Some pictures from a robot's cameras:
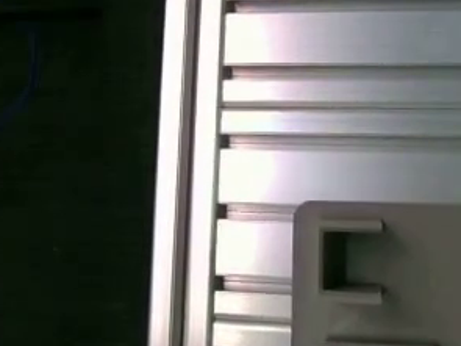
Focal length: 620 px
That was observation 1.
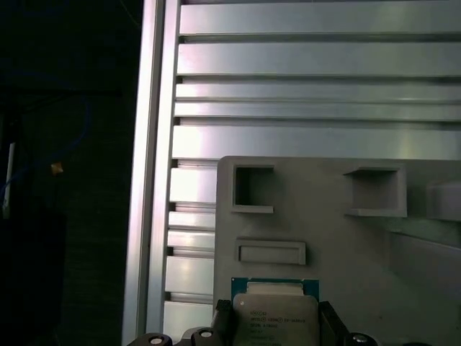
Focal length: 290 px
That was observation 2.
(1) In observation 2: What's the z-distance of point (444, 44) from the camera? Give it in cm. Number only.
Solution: 24.7
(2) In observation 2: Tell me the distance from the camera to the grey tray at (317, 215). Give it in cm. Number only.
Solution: 23.9
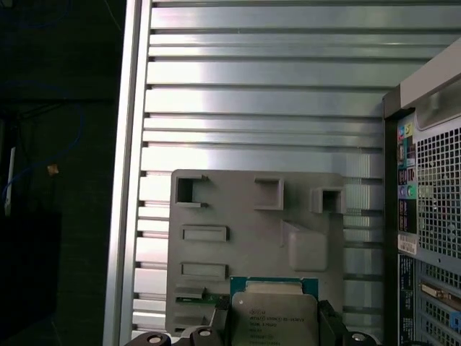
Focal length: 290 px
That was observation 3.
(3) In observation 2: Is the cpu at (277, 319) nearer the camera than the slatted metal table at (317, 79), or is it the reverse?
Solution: cpu
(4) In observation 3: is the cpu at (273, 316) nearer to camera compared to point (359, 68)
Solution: yes
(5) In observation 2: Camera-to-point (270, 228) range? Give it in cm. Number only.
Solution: 24.1
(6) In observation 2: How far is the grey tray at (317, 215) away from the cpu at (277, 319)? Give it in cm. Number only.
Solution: 13.2
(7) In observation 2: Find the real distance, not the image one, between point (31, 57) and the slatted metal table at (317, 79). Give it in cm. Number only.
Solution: 139.1
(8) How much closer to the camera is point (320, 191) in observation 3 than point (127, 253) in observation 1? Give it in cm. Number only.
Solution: 90.9
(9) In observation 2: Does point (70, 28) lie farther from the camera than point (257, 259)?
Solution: yes
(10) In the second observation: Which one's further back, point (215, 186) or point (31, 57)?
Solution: point (31, 57)
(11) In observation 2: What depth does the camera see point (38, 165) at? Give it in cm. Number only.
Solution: 115.6
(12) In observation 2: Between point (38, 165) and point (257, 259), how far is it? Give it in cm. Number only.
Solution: 123.6
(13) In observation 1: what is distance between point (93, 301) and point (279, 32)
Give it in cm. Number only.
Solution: 99.2
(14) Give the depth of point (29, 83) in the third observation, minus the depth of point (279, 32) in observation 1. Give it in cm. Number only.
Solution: 95.1
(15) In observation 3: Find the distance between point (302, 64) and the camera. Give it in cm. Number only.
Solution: 37.5
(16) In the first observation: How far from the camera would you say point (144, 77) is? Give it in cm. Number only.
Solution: 122.9
